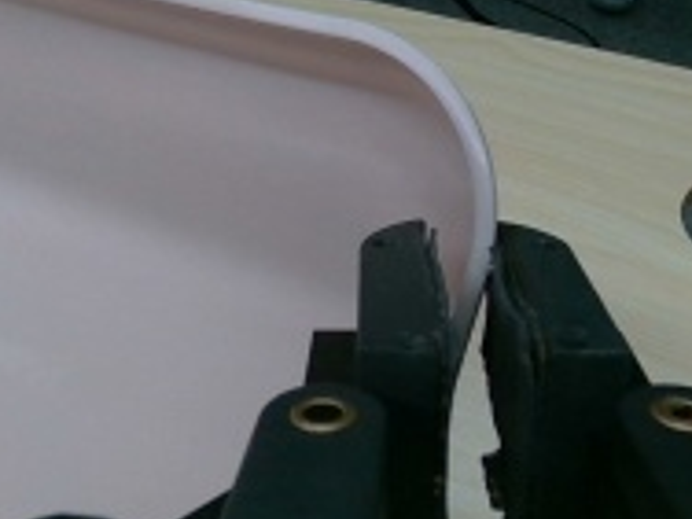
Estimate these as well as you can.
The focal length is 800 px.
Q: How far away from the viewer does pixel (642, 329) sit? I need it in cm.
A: 31.1 centimeters
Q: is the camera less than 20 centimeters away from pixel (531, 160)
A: no
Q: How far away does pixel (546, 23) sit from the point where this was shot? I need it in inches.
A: 53.2 inches
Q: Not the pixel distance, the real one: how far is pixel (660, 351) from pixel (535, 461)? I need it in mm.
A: 252 millimeters
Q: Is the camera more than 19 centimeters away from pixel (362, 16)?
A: yes
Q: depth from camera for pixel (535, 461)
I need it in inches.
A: 3.0 inches
